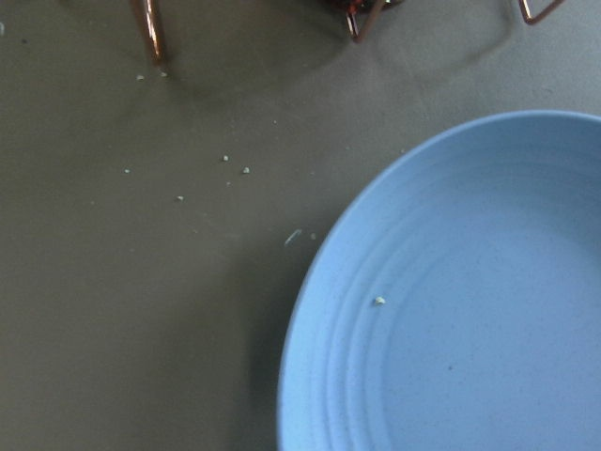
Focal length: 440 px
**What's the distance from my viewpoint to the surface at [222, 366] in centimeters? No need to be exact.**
18

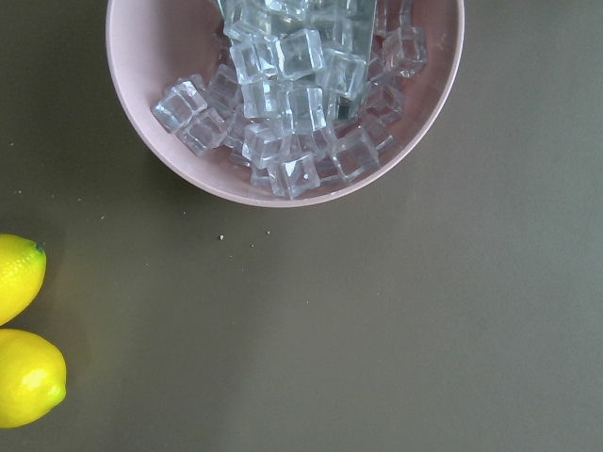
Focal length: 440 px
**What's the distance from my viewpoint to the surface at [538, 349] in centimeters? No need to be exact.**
33

